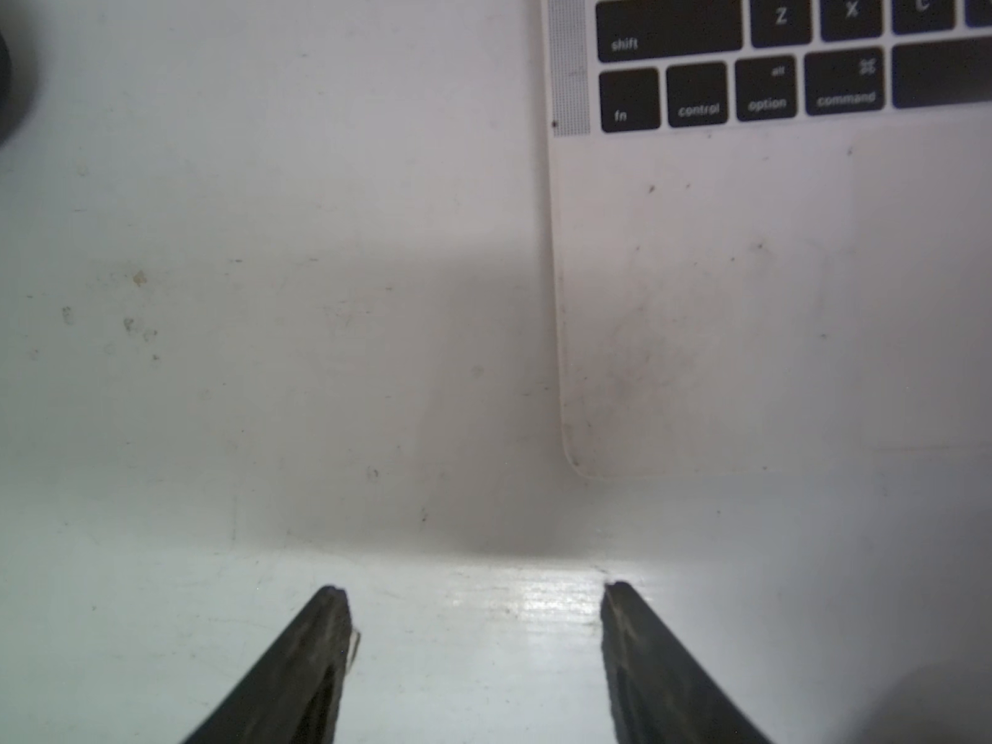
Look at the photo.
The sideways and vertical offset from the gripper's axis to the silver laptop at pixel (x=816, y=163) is 9.5 centimeters to the right and 8.3 centimeters up.
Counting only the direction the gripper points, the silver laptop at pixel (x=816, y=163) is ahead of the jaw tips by 6.7 centimeters.
